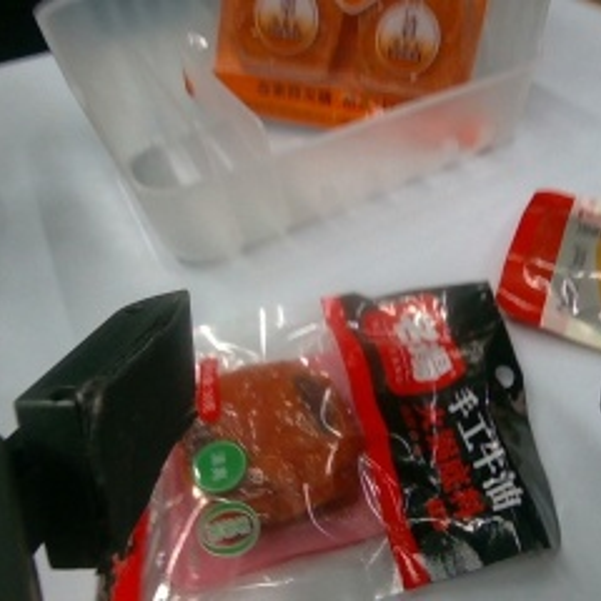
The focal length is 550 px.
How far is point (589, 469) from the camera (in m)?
0.187
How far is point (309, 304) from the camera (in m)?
0.247
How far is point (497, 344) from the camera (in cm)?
20.6
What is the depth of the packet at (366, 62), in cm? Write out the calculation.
Real size ~ 14.9 cm
Edge pixels: (216, 62), (474, 62)
Apparent size = 474 - 216 = 258 px
Distance = focal length * real size / apparent size = 550 * 14.9 / 258 = 31.8 cm
